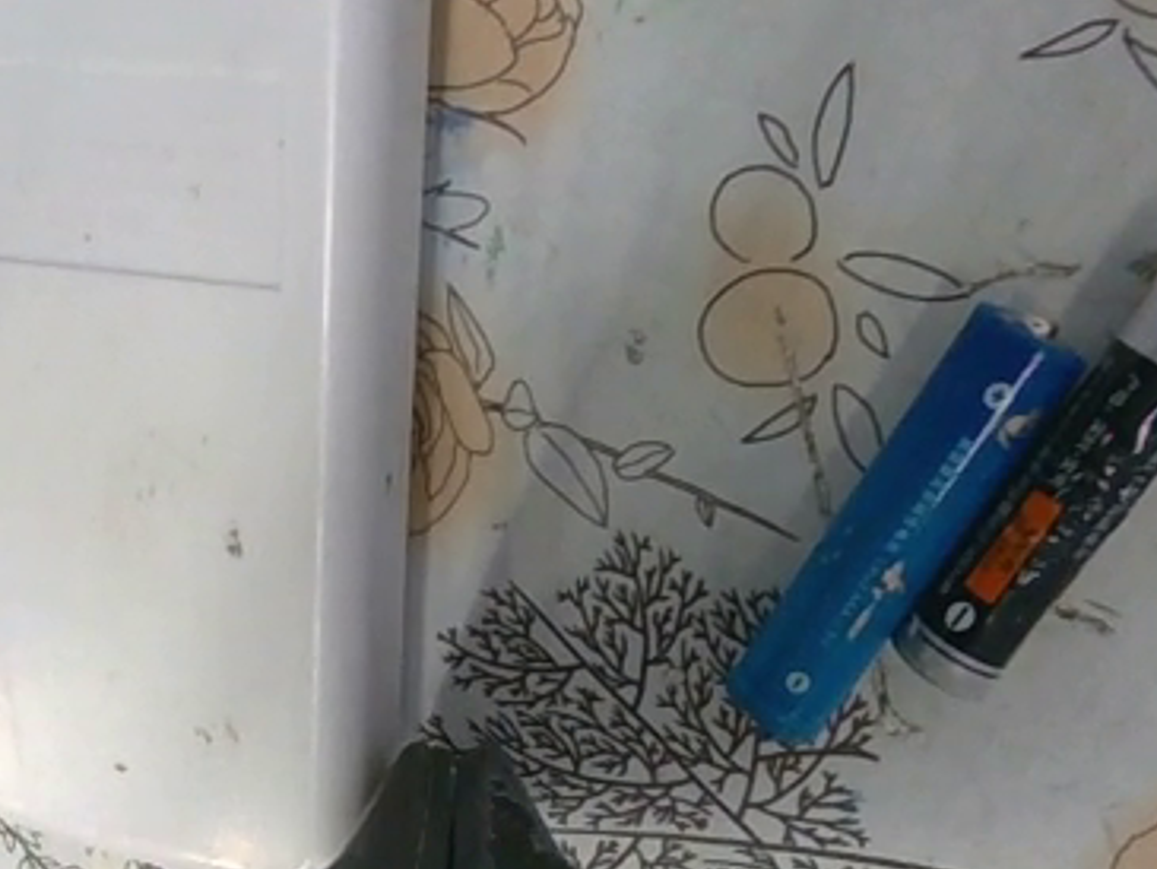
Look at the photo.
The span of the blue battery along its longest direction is 4cm.
